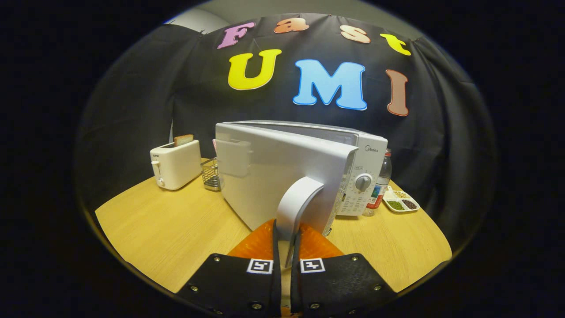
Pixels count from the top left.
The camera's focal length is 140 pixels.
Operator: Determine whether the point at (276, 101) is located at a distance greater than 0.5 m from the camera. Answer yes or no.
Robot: Yes.
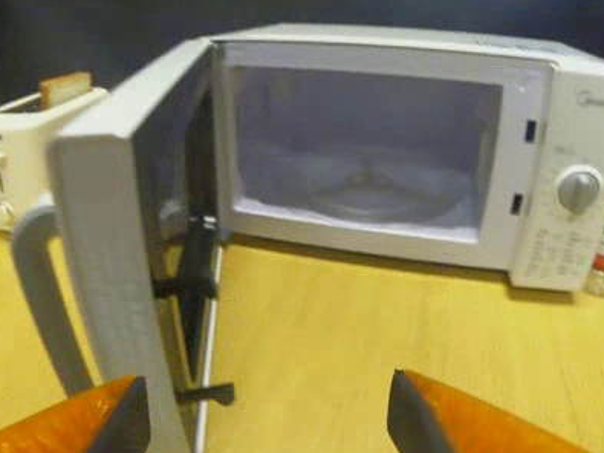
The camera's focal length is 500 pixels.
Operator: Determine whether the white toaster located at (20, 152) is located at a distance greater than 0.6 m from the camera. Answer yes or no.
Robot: No.
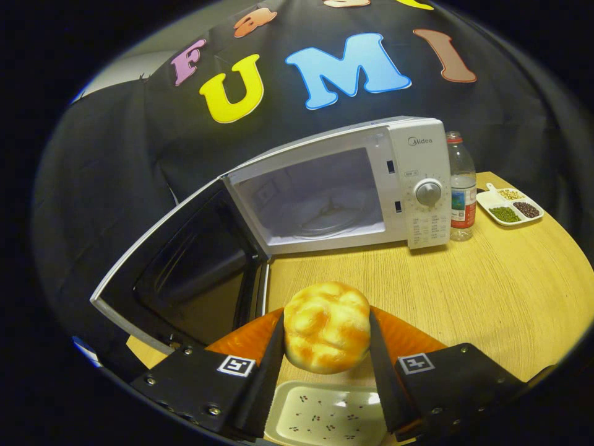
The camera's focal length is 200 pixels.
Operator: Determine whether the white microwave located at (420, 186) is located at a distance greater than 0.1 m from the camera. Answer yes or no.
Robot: Yes.
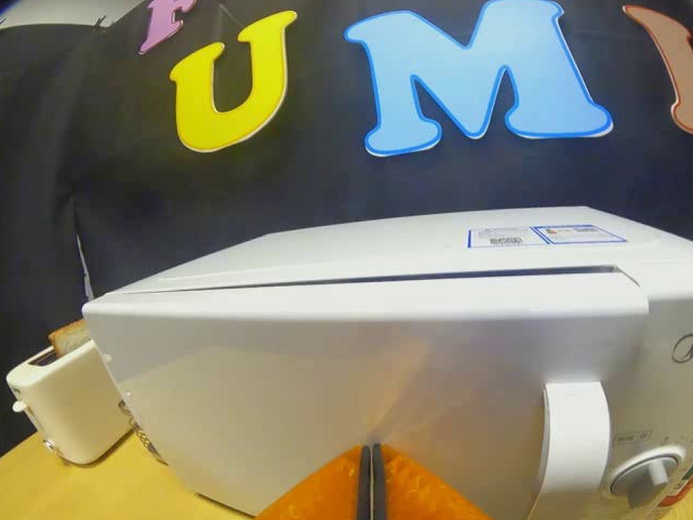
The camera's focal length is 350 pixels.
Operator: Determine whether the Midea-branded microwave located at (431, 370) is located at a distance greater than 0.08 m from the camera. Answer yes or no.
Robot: Yes.
